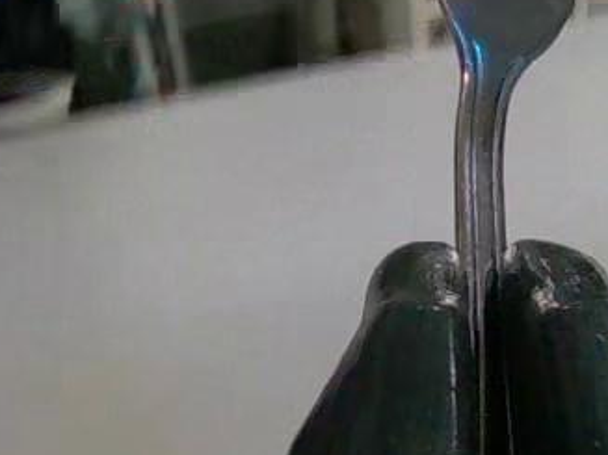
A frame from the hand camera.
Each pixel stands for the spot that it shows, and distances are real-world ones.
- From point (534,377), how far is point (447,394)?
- 9 mm
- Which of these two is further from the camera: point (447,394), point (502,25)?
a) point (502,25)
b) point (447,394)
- a
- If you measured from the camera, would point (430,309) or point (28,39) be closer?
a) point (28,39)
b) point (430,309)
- b
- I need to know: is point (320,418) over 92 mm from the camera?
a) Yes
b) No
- b
